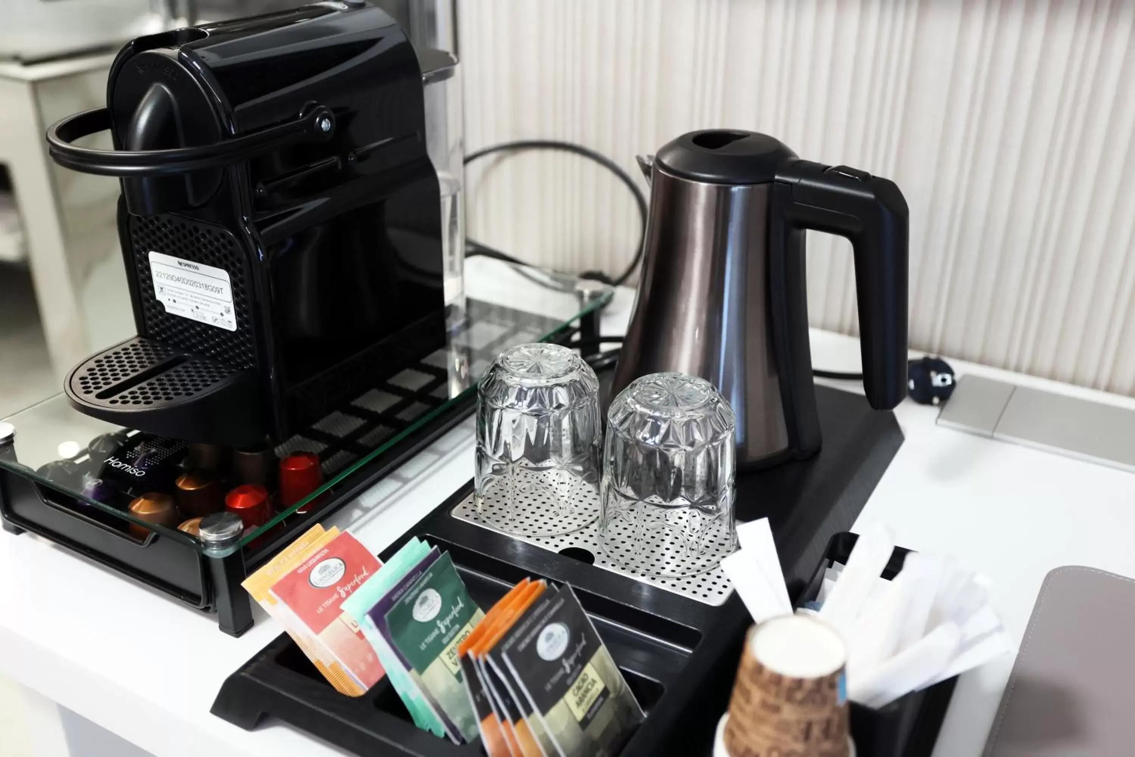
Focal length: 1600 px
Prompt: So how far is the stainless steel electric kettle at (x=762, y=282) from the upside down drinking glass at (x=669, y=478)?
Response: roughly 122 millimeters

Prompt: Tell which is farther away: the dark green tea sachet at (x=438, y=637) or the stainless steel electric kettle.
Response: the stainless steel electric kettle

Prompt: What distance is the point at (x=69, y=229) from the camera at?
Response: roughly 1201 millimeters

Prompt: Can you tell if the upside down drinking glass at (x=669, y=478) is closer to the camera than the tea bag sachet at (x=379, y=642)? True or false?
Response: false

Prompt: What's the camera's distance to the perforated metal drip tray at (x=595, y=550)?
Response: roughly 817 millimeters

